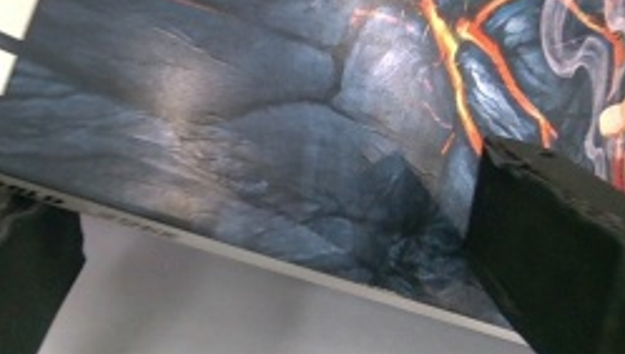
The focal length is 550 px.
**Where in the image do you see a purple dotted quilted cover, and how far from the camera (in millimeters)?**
not found

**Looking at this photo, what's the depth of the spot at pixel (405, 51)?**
95mm

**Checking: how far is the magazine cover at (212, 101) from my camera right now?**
77mm

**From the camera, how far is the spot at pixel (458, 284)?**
101mm

